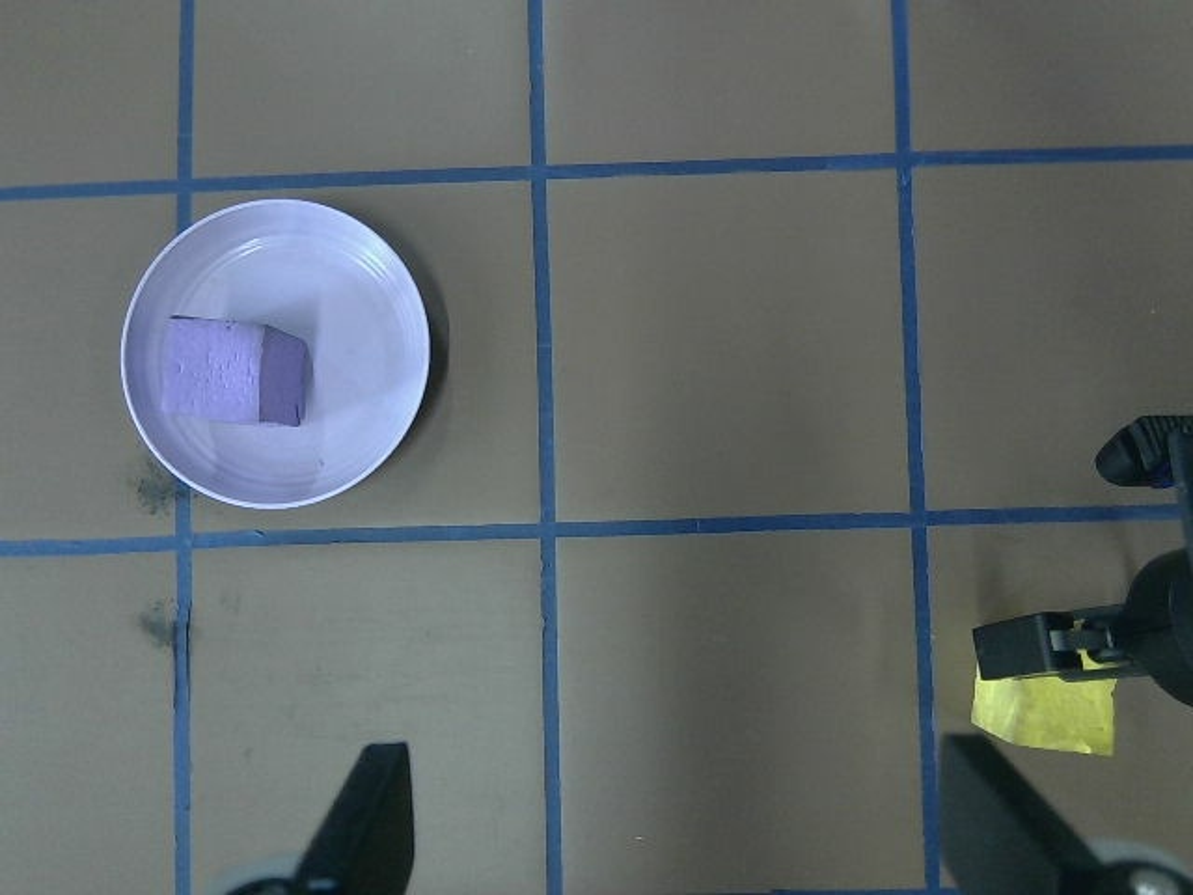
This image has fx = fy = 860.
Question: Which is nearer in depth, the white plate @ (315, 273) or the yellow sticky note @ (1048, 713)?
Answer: the yellow sticky note

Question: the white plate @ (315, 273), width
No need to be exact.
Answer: roughly 196 mm

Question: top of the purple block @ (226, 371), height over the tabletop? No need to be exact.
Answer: roughly 68 mm

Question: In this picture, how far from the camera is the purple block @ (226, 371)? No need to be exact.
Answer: roughly 508 mm

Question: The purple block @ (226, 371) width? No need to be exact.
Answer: roughly 58 mm

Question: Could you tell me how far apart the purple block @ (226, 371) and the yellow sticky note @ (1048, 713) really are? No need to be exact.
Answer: roughly 512 mm

